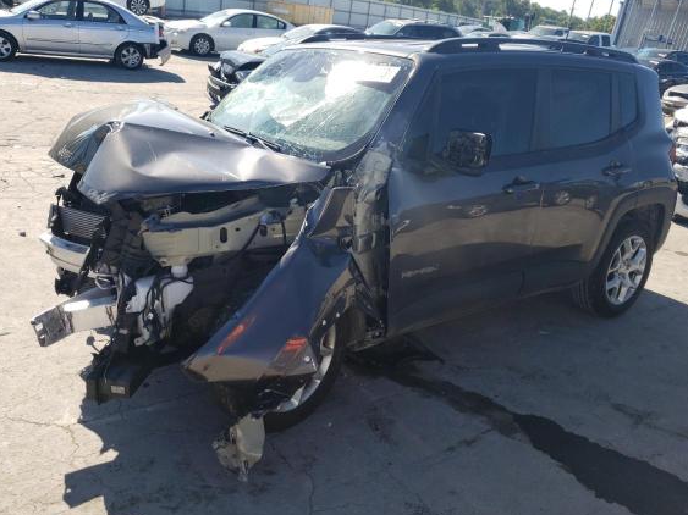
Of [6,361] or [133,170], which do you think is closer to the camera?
[133,170]

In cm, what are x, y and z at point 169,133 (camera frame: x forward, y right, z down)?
(336, -91, -64)

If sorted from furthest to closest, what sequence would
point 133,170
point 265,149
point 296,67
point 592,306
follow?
point 592,306 → point 296,67 → point 265,149 → point 133,170

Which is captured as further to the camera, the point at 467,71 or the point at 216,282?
the point at 467,71

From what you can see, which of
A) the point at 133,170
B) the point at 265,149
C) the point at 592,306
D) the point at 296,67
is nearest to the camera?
the point at 133,170

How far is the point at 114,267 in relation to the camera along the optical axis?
330 cm

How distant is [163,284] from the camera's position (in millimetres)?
3155

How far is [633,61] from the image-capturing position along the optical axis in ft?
16.8

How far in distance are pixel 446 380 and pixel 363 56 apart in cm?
214

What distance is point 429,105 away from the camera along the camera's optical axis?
3.67m

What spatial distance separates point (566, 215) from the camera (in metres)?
4.49

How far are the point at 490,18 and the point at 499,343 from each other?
51.1 meters

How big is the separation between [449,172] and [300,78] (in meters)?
1.28

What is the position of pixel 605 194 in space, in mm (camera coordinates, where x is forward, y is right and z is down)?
(4719, 1908, -459)

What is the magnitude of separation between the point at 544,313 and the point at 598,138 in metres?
1.53

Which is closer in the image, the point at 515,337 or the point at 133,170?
the point at 133,170

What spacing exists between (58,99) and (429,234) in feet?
30.8

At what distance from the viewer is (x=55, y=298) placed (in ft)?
15.2

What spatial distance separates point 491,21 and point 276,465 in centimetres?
4930

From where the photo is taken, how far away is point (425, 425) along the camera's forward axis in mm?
3731

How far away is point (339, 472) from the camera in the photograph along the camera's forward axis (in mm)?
3280

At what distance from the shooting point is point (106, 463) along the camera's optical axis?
317 cm

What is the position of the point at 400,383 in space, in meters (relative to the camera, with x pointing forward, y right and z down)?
(4.11, 0.36, 0.80)
